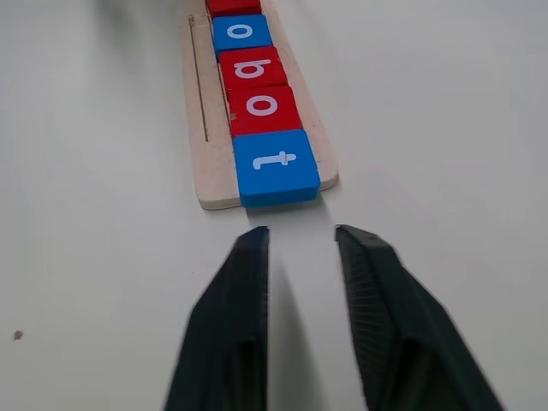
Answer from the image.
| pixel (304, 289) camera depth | 117 mm |
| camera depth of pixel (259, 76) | 159 mm |
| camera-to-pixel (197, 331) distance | 62 mm |
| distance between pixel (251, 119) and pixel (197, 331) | 101 mm |
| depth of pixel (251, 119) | 143 mm |
